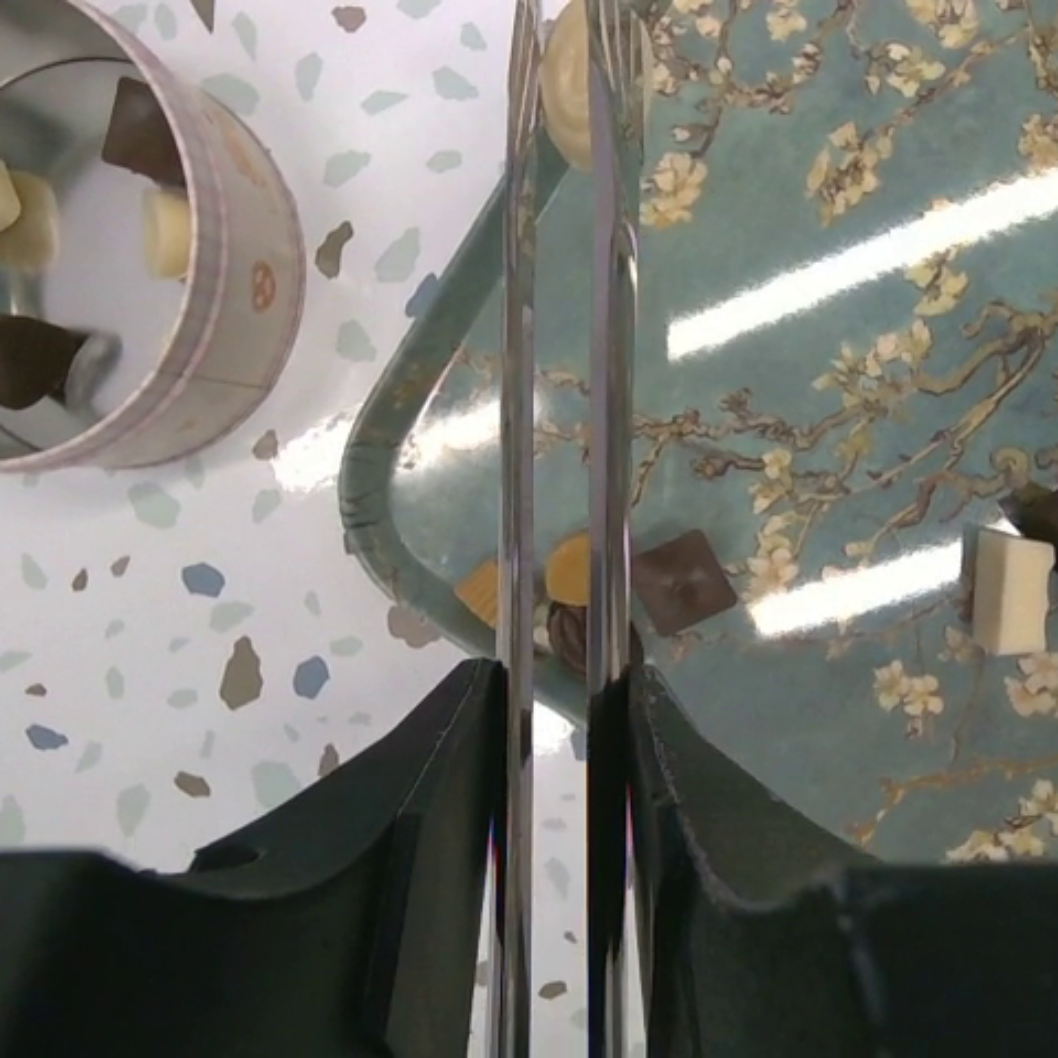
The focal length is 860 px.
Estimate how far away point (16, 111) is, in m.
0.281
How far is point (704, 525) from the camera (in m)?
0.279
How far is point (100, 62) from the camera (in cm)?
26.9
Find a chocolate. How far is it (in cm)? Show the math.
Location: (684, 589)
Edges: (662, 545), (700, 622)
Apparent span = √((700 - 662)² + (622 - 545)²) = 86 px
Actual span ≈ 2.7 cm
Distance from the camera = focal length · actual span / apparent span = 860 · 2.7 / 86 = 27.0 cm
